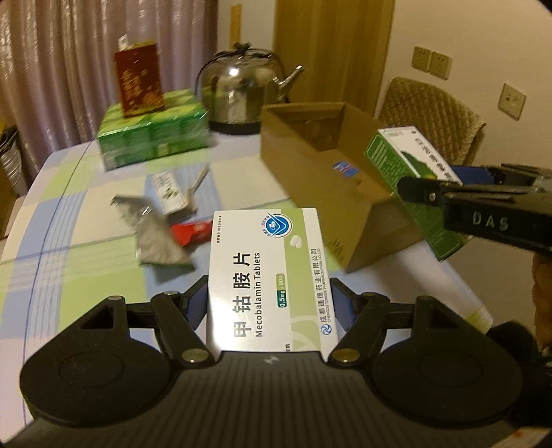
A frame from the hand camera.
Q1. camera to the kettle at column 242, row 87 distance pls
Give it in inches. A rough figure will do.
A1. Approximately 24 in

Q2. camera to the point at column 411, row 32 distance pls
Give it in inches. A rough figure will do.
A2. Approximately 26 in

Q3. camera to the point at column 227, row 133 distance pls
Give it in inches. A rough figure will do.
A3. Approximately 26 in

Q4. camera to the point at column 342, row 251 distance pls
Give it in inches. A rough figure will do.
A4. Approximately 13 in

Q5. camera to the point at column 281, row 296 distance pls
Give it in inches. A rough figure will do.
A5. Approximately 5 in

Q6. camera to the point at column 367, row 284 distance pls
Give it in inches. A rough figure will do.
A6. Approximately 13 in

